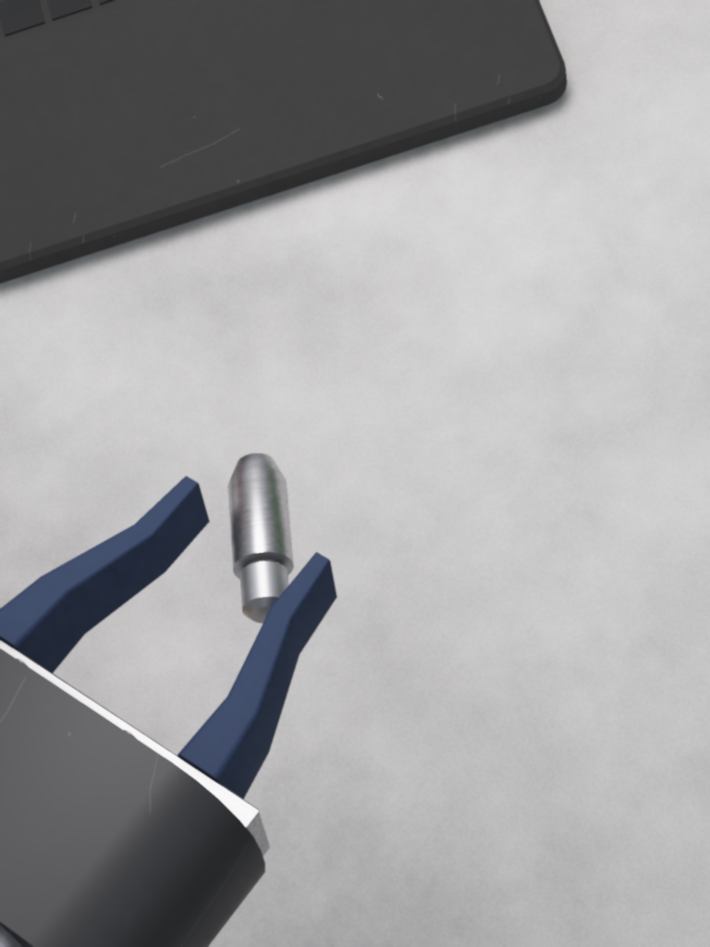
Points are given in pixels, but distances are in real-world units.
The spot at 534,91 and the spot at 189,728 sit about 10 inches from each other.
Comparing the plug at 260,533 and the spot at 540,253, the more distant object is the spot at 540,253.
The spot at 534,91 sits 26 inches from the camera.
